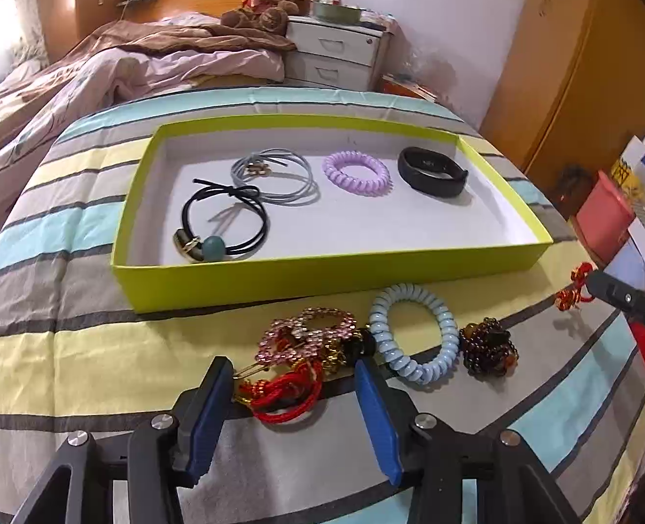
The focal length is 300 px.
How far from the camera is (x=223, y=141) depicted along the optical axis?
0.216m

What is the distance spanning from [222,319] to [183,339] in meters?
0.021

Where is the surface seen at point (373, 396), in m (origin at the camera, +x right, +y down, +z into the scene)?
(0.018, 0.044, 0.090)

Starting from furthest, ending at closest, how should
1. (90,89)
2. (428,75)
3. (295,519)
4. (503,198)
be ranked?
(428,75) → (90,89) → (503,198) → (295,519)

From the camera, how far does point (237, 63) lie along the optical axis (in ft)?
2.730

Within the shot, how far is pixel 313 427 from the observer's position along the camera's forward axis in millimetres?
109

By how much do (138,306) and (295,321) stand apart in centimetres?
7.4

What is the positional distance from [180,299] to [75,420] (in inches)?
3.05

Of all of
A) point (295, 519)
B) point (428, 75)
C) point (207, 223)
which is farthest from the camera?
point (428, 75)

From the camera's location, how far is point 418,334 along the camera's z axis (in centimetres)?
14.6

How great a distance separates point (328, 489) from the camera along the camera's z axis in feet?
0.301

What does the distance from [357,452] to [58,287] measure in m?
0.175

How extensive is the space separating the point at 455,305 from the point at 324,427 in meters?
0.104

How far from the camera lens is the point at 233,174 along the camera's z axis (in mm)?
191

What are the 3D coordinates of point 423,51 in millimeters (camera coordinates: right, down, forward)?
(555, -1117, 1228)

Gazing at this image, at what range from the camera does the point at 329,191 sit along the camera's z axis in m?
0.207

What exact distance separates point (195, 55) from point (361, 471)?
108.1cm

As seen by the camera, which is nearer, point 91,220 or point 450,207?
point 91,220

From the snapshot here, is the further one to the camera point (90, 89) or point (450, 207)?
point (90, 89)

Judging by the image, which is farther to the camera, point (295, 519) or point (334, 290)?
point (334, 290)

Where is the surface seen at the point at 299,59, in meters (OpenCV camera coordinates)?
(-0.080, -0.883, 1.079)

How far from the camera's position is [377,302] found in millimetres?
146

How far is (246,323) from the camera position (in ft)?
0.434
